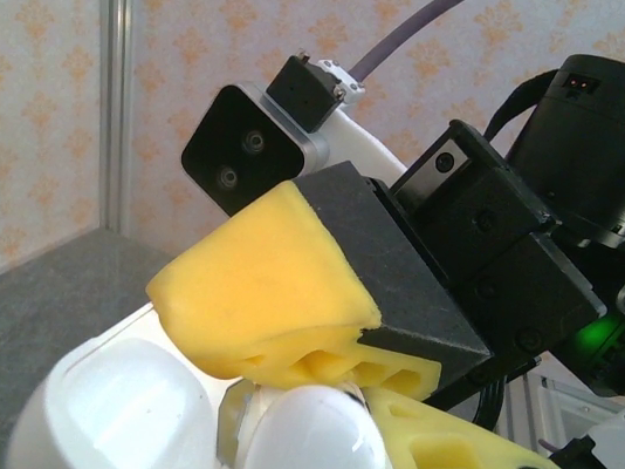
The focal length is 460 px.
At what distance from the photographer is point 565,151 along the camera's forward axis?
0.564ft

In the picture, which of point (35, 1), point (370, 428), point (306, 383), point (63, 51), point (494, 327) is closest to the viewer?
point (370, 428)

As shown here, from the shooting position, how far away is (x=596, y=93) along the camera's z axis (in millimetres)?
169

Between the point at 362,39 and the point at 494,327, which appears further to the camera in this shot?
the point at 362,39

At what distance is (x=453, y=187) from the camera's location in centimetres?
13.2

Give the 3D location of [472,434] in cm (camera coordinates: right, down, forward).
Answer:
(2.3, 2.9, 6.6)

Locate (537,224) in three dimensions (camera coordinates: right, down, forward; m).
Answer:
(0.055, -0.002, 0.112)

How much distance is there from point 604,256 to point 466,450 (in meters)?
0.178

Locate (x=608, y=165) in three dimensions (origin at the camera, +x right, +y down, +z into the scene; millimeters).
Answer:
(105, -24, 165)

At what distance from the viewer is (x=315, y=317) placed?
2.99 inches

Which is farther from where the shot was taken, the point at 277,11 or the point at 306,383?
the point at 277,11

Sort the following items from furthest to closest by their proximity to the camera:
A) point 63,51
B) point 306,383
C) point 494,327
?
point 63,51
point 494,327
point 306,383

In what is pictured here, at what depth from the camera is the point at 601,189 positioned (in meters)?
0.167

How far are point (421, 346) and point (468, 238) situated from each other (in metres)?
0.047

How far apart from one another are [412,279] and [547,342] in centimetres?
4.0

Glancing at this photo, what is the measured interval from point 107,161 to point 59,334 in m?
0.345

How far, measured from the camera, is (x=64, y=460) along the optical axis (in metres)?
0.049

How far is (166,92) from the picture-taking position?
75.3 centimetres

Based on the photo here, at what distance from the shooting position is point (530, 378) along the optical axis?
28.13 inches

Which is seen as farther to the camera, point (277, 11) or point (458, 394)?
point (277, 11)

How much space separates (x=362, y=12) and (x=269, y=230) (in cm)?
61.9

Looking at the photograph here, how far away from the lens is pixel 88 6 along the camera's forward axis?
67.9 centimetres

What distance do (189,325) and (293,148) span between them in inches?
3.70
